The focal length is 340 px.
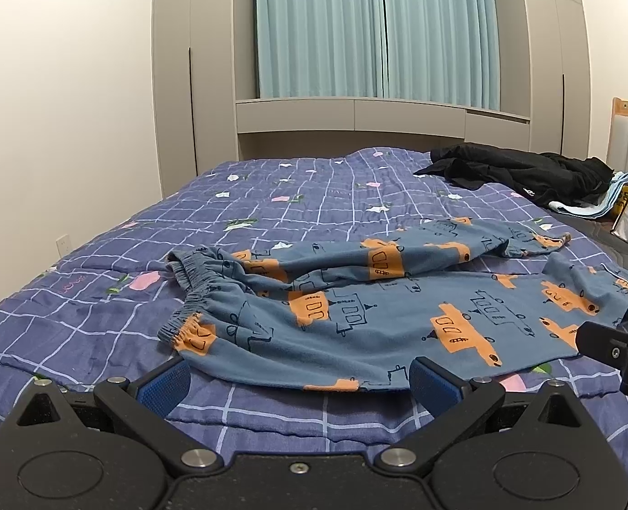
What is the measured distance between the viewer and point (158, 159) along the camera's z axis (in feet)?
6.485

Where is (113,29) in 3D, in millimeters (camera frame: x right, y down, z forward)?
(-1055, -1252, 1295)

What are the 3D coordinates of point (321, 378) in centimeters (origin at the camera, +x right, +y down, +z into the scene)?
(0.6, 8.6, 22.6)

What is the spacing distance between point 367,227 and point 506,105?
2.175 m

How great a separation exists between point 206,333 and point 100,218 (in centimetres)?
155.6

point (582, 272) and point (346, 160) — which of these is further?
point (346, 160)

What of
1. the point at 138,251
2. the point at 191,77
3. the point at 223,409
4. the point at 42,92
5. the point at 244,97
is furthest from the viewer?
the point at 244,97

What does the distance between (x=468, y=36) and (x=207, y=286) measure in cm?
258.6

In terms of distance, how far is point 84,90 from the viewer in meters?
1.215

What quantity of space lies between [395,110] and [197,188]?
4.416ft

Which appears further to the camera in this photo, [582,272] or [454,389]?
[582,272]

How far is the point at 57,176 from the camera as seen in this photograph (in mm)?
1140

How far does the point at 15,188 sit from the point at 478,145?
5.738ft

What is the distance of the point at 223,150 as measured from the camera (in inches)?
76.30

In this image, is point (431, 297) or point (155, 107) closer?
point (431, 297)

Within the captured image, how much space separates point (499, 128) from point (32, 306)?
88.27 inches

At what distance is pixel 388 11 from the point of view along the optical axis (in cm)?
190.7

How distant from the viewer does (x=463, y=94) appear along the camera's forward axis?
2083 mm

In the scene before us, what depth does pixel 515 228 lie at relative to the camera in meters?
0.541

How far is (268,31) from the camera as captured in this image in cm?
203.1

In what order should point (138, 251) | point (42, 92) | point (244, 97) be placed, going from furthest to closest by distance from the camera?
point (244, 97), point (42, 92), point (138, 251)

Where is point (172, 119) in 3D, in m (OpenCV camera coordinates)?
(-0.871, -0.861, 1.874)

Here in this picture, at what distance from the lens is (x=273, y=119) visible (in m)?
1.874
